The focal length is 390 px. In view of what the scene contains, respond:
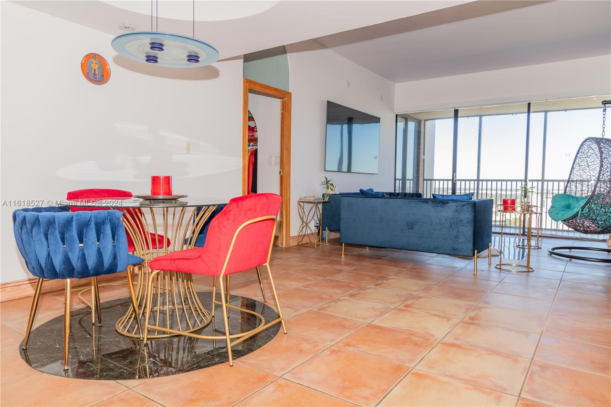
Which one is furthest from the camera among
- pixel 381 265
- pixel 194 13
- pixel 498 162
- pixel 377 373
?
pixel 498 162

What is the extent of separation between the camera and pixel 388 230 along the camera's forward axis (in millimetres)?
4492

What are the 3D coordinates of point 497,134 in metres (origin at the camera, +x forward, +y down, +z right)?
(7.61, -1.35, 3.73)

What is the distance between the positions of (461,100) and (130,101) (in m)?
6.25

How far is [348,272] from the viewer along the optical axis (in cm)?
408

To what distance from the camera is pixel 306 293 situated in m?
3.24

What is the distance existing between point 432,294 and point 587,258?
2679 mm

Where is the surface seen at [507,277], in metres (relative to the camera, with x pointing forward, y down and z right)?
(3.88, 0.74, 2.00)

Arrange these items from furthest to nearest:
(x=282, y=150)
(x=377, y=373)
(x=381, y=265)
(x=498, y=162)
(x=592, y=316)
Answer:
(x=498, y=162) > (x=282, y=150) > (x=381, y=265) > (x=592, y=316) > (x=377, y=373)

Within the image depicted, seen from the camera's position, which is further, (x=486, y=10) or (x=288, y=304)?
(x=486, y=10)

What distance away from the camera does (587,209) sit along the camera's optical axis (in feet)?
14.9

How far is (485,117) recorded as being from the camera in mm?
7723

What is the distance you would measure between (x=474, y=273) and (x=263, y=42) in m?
3.14

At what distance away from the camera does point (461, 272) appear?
4.14m

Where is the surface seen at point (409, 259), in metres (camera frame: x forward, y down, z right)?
(4.81, 0.69, 1.28)

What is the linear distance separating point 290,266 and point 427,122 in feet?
18.1

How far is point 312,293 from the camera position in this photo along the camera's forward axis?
10.7 ft

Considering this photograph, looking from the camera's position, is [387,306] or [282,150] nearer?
[387,306]

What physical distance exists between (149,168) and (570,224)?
4932 millimetres

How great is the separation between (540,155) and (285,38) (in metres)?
5.84

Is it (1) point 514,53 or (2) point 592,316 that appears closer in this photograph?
(2) point 592,316

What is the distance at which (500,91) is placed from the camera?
7.30 metres

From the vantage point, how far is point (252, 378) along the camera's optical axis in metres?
1.82
